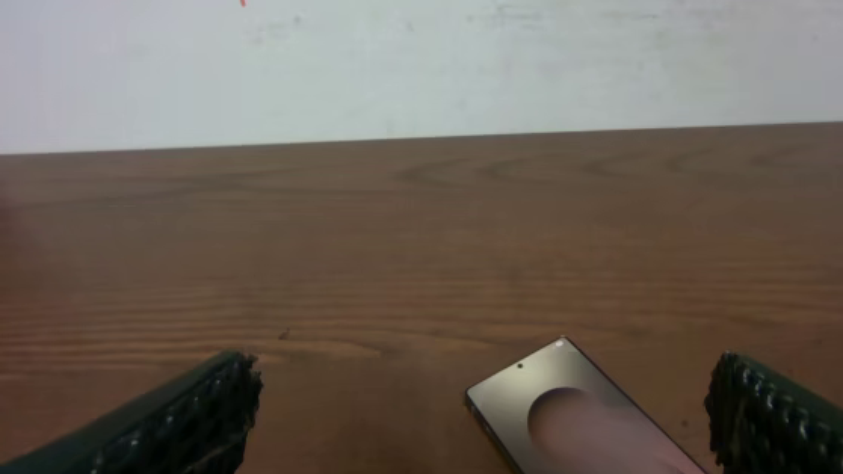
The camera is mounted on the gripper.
In the photo, the phone at <568, 430> is found to the right of the gripper.
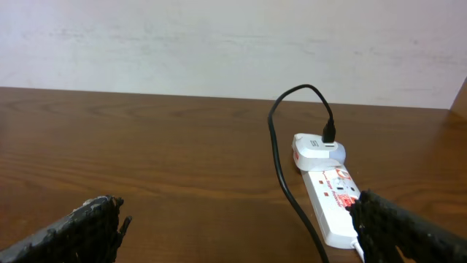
In the photo, the white adaptor at <318, 156> is found to the right of the gripper.
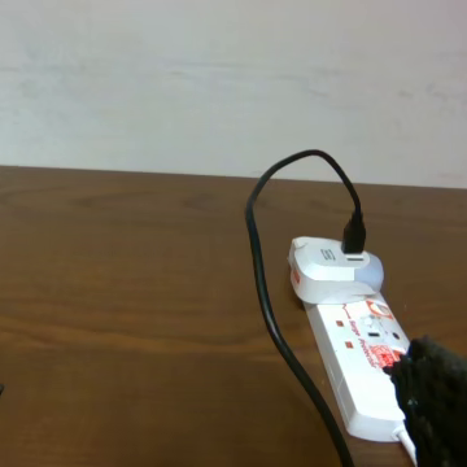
In the photo, the white adaptor at <335, 278> is found to the right of the gripper.
